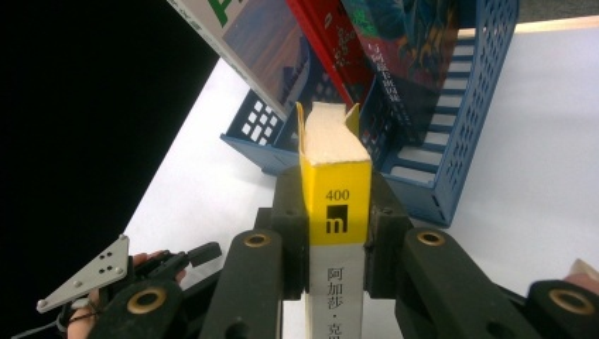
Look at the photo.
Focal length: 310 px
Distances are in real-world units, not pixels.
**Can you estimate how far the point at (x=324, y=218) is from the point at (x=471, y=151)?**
I get 26.8 centimeters.

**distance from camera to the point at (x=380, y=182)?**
The depth is 9.6 centimeters.

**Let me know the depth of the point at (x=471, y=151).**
The point at (x=471, y=151) sits about 29.4 centimeters away.

